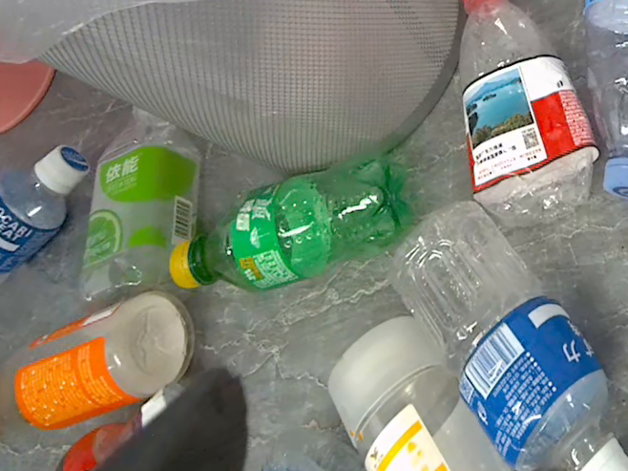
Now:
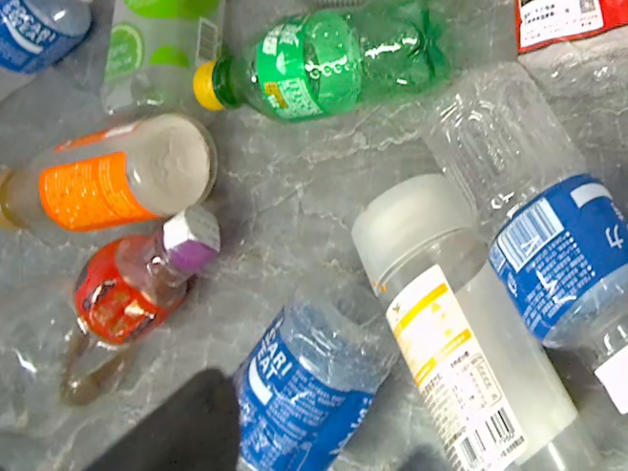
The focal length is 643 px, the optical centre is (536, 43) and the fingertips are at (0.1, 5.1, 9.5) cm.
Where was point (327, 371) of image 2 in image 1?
out of view
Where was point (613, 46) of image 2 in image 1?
[557, 175]
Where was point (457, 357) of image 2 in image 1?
out of view
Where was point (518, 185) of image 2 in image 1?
[480, 314]
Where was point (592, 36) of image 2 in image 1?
[537, 168]
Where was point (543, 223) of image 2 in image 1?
[505, 347]
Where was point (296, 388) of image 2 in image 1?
out of view
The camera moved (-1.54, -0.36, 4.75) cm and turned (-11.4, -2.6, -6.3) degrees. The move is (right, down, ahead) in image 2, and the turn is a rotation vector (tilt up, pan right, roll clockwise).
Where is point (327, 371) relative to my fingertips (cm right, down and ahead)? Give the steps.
Match in image 1: out of view, so can't triangulate
Depth by eye ≈ 30.6 cm
Right of the camera ≈ -10.0 cm
Down from the camera ≈ 14.6 cm
Offset = (right, down, depth) - fingertips = (-10.0, 14.6, 30.6) - (0.1, 5.1, 9.5) = (-10.1, 9.5, 21.1) cm
If I closed now, would that point be between the fingertips? no
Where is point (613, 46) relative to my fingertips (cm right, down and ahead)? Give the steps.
Match in image 1: (557, 175)
Lens distortion: small
Without the rotation = (557, 175) rotated by (11.4, 2.6, 6.3) degrees = (578, 49)
Parallax in x = 578 - 613 = -35 px
Pixels from centre = 578 - 536 = 42 px
Depth = (focal length · move right - pixels from centre · move ahead) / parallax = (643 · (-1.54) - 42 · 4.75) / (-35) = (-990.22 - 199.5) / (-35) = -1189.72 / (-35) = 34.0 cm
Right of the camera = (x - centre x) · depth / focal length = (613 - 536) · 34.0 / 643 = 4.1 cm
Down from the camera = (y - centre y) · depth / focal length = (46 - 43) · 34.0 / 643 = 0.2 cm
Offset = (right, down, depth) - fingertips = (4.1, 0.2, 34.0) - (0.1, 5.1, 9.5) = (4.0, -4.9, 24.5) cm
If I closed now, would that point be between the fingertips? no
